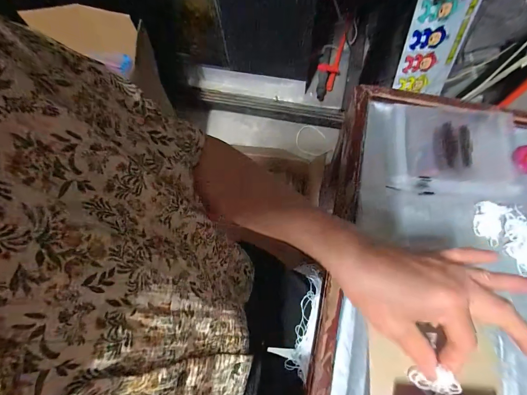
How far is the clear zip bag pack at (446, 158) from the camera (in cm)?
41.4
